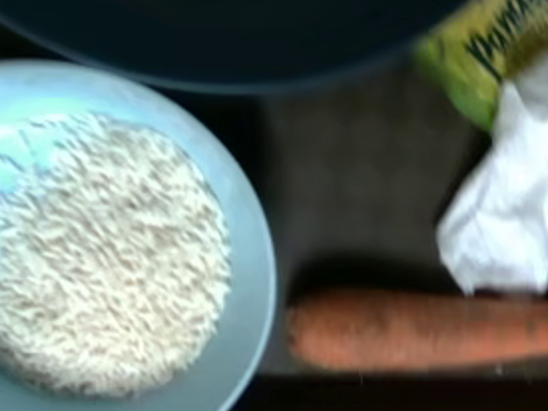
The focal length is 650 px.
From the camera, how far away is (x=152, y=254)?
0.204m

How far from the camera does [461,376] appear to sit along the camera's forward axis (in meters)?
0.255

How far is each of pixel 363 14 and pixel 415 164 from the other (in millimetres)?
66

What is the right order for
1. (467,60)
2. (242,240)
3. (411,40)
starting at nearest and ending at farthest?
(411,40) → (242,240) → (467,60)

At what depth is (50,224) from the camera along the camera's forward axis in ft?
0.670

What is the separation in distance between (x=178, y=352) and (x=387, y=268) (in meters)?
0.083

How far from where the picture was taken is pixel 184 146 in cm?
20.0

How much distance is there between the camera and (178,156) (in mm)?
206

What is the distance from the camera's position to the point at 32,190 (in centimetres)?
20.5

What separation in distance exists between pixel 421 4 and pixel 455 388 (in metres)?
0.153

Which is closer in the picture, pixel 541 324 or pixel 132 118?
pixel 132 118

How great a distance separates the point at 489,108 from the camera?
22.5cm

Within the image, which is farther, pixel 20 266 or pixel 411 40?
pixel 20 266

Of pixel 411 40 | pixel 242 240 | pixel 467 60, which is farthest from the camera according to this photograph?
pixel 467 60

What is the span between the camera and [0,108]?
0.628 ft

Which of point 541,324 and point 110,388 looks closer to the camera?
point 110,388

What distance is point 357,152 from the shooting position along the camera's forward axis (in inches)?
9.03

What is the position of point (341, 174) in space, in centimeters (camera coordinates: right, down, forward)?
(2.4, -1.1, 23.0)

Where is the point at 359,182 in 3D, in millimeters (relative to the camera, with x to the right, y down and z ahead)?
(31, -8, 232)

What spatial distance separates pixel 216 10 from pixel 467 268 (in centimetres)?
12.5

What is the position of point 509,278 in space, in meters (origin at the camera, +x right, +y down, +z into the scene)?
(0.088, 0.027, 0.237)

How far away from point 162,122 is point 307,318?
7.8 centimetres

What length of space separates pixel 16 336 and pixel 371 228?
126 mm
